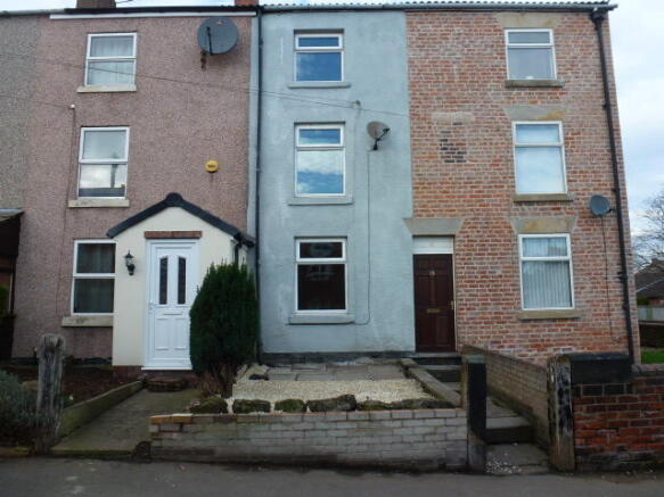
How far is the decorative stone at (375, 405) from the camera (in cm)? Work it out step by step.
Endpoints: (357, 405), (388, 405)
True size ≈ 33.9 cm
Apparent size = 388 - 357 = 31 px
Focal length ≈ 460 px
Depth = focal length × true size / apparent size = 460 × 33.9 / 31 = 503.0 cm
